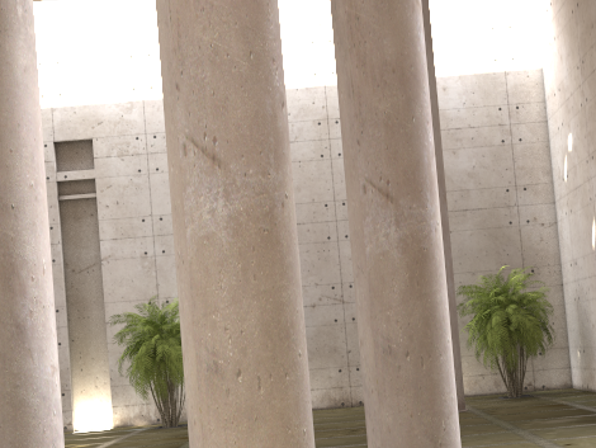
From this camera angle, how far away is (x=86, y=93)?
29.3 m

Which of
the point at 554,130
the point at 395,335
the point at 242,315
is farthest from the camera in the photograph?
the point at 554,130

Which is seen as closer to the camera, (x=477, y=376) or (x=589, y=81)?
(x=589, y=81)

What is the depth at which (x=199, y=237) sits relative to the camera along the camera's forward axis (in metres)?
7.00

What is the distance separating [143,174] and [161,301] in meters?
3.27

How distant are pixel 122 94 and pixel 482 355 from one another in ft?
37.3

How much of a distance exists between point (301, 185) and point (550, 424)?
40.6 ft

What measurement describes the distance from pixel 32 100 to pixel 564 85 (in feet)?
61.0

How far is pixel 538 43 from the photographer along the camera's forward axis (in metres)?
29.0

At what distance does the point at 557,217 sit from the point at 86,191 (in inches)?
475

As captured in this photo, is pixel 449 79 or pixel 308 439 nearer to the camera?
pixel 308 439

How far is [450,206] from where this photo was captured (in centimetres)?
2865

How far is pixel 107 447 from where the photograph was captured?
71.2 feet

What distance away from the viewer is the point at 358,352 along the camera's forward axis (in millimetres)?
28336

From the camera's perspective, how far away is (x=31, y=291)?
9.80 m

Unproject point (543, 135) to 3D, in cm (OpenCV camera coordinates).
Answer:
(631, -228, 2876)

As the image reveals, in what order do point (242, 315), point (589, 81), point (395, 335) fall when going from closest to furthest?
point (242, 315) < point (395, 335) < point (589, 81)

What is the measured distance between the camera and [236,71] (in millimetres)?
7069

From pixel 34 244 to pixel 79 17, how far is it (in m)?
20.9

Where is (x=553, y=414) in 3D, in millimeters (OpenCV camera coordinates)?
(4623, 3440, 19998)

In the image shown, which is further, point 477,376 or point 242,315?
point 477,376

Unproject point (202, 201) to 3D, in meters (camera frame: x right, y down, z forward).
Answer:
(-0.59, -0.14, 7.00)

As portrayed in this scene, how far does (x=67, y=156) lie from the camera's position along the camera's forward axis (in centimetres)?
2935
